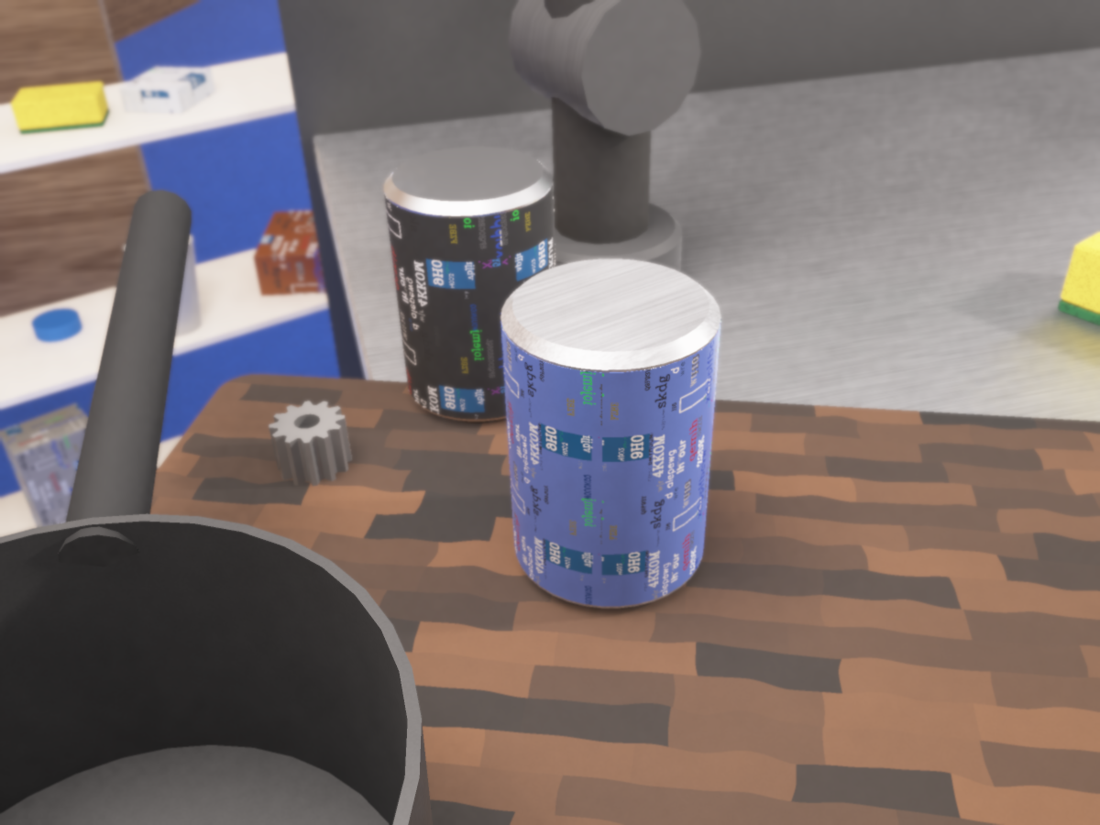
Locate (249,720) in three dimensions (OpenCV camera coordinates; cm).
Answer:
(-9.3, 9.6, 31.9)

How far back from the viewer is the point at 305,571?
0.268 metres

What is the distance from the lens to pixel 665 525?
0.358 metres

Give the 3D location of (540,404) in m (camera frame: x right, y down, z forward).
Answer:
(-0.003, -0.003, 0.334)

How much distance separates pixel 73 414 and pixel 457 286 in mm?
1043

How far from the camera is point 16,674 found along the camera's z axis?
0.294 m

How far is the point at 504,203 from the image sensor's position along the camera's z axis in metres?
0.422

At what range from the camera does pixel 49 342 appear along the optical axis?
4.184 ft

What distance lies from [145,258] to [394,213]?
0.355 feet

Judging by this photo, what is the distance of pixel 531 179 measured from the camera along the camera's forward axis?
43.8 cm

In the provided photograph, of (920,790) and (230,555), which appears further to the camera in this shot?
(920,790)

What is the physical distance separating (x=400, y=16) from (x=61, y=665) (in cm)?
62.4

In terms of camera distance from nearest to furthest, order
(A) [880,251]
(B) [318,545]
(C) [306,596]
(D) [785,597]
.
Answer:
(C) [306,596], (D) [785,597], (B) [318,545], (A) [880,251]

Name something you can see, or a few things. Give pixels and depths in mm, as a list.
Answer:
- gear [311,443]: 434 mm

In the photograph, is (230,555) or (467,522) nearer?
(230,555)

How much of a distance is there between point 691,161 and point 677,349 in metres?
0.469

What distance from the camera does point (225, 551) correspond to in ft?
0.919

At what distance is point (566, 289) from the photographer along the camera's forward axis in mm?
353
